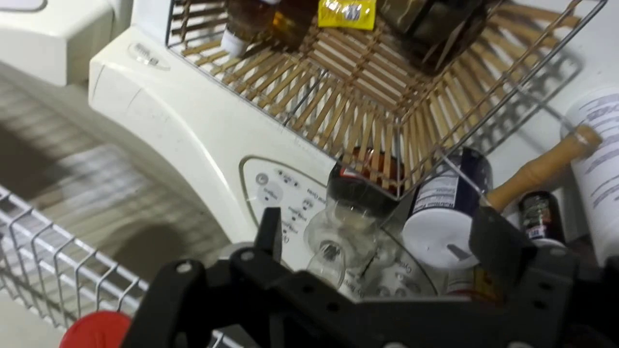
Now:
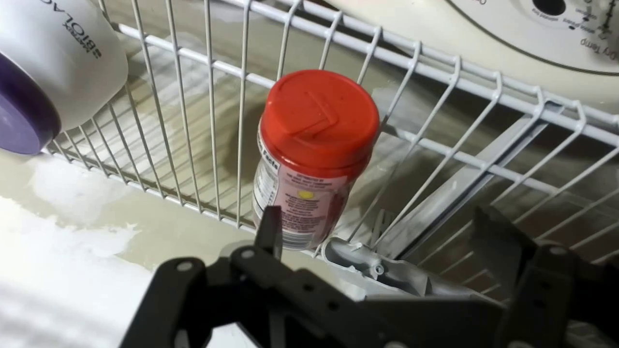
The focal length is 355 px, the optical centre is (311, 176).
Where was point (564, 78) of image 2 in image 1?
hidden
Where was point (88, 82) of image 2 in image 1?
out of view
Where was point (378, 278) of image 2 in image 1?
out of view
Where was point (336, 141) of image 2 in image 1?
out of view
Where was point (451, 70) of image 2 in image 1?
hidden
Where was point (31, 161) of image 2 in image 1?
out of view
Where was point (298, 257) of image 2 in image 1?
out of view
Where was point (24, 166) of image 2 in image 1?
out of view
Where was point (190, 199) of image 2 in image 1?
[54, 309]
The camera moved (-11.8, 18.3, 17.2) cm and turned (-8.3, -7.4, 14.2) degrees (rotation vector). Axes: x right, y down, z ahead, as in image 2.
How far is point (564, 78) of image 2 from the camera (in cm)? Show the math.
In image 1: hidden, so can't triangulate
Estimated depth ≈ 33.6 cm
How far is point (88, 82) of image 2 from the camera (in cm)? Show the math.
In image 1: out of view, so can't triangulate
Estimated depth ≈ 23.2 cm
